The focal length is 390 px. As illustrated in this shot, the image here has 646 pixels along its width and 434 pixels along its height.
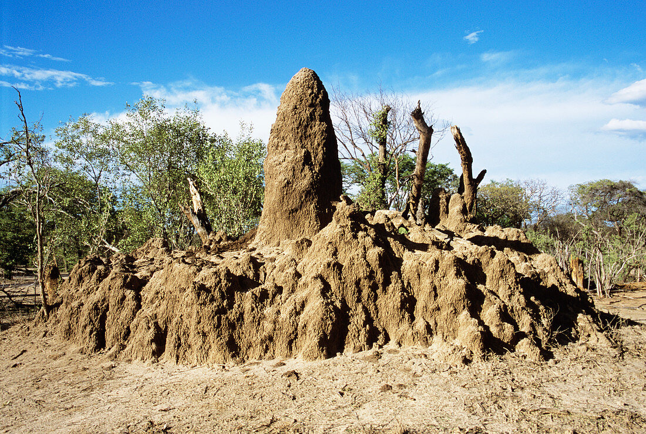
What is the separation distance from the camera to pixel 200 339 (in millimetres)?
4926

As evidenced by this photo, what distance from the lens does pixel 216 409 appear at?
12.2 ft

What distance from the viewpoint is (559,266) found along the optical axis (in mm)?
6191

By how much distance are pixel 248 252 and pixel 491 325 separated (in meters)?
3.69

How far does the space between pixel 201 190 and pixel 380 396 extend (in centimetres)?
1170

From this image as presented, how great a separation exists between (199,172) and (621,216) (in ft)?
78.5

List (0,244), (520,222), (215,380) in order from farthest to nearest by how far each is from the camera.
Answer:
1. (520,222)
2. (0,244)
3. (215,380)

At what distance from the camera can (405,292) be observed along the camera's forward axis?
5145mm

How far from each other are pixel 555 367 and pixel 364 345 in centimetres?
217

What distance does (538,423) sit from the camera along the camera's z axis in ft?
10.9

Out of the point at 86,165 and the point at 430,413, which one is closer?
the point at 430,413

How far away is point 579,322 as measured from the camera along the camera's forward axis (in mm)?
5348

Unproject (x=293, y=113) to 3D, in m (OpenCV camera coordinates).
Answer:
(-0.51, -1.83, 6.89)

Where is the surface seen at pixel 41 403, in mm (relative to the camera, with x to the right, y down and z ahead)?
(-2984, 1979, 4152)

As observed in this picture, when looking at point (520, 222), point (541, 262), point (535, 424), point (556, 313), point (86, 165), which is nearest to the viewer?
point (535, 424)

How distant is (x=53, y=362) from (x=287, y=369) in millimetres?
3305

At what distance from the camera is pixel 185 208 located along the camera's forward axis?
381 inches

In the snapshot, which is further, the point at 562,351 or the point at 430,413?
the point at 562,351

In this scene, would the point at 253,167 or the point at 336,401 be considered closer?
the point at 336,401

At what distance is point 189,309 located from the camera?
16.6 ft

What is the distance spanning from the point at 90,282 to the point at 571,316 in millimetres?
7205

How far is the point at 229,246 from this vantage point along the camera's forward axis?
6.90 m

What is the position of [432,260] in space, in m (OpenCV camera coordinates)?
(1.47, 0.58, 5.25)
